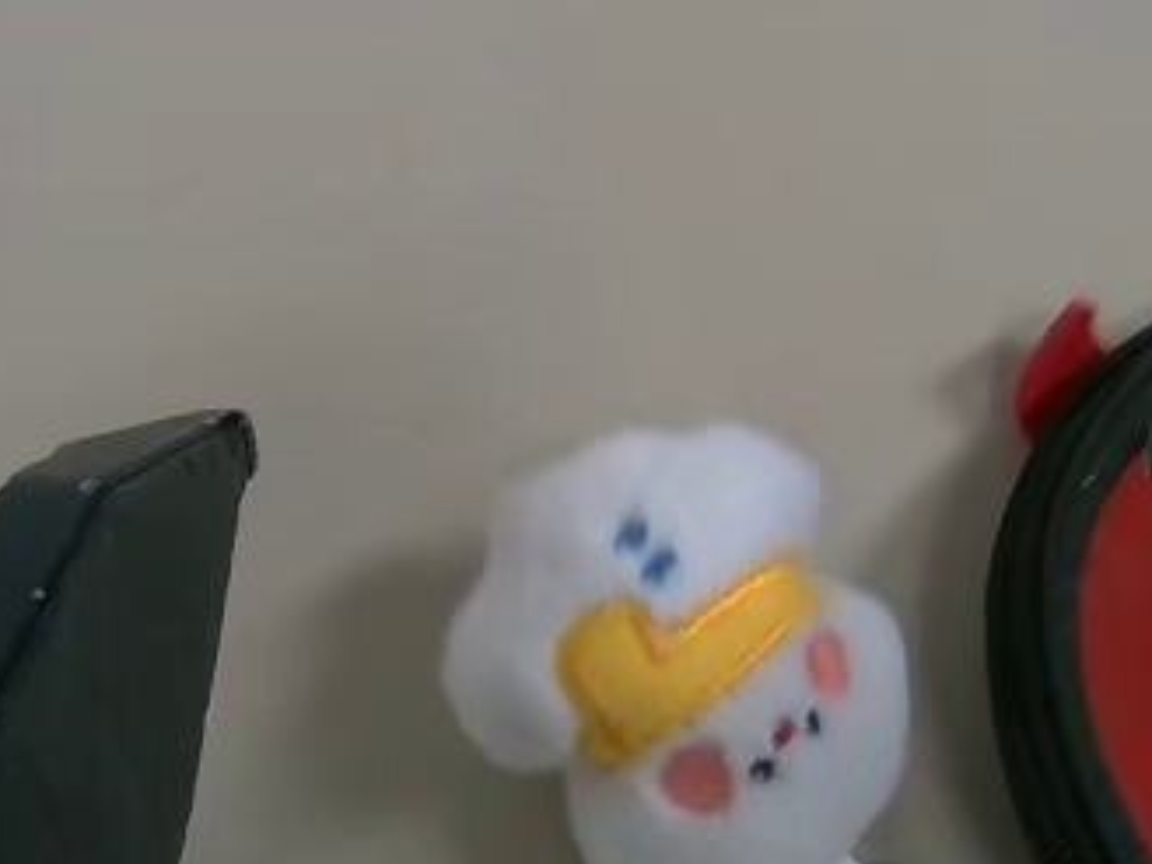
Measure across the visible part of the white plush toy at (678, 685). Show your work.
Real size ≈ 5.1 cm
Edges: (518, 769), (856, 592)
Apparent size = √((856 − 518)² + (769 − 592)²) = 382 px
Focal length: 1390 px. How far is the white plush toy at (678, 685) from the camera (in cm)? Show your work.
Depth = focal length × real size / apparent size = 1390 × 5.1 / 382 = 18.6 cm
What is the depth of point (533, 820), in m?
0.190
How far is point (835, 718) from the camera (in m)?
0.175
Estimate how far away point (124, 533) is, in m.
0.077
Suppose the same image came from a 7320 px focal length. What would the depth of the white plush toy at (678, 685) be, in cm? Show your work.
Depth = focal length × real size / apparent size = 7320 × 5.1 / 382 = 97.7 cm
